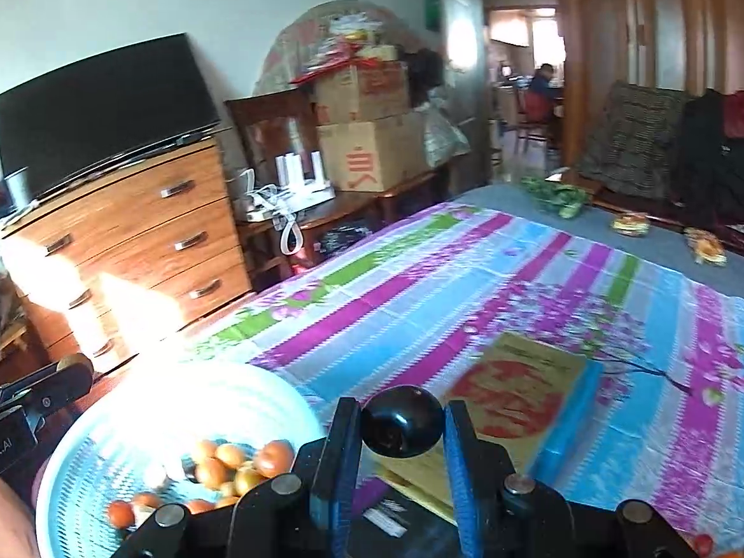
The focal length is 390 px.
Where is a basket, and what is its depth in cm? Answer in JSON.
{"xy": [84, 461], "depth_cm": 33.3}
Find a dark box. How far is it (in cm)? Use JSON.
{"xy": [403, 557], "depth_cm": 27.6}
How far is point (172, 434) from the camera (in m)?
0.438
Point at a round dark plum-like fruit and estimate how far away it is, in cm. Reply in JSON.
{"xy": [403, 421], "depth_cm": 11.2}
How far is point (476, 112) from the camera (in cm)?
250.5
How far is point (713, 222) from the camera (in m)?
1.153
